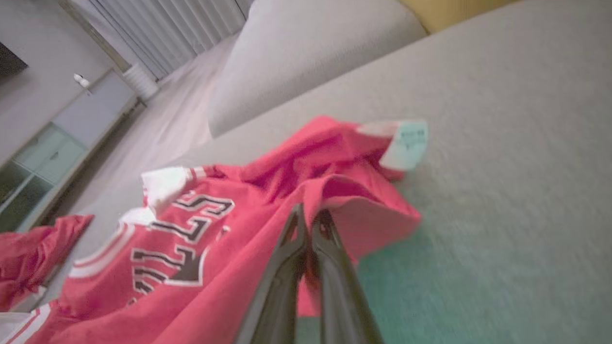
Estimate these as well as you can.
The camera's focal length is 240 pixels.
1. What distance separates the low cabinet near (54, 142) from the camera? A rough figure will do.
181 cm.
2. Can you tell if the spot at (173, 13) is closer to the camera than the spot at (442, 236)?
No.
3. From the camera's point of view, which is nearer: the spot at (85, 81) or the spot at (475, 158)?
The spot at (475, 158).
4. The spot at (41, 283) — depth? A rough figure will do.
34 cm.
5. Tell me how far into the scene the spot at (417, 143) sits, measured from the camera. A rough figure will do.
15 cm.
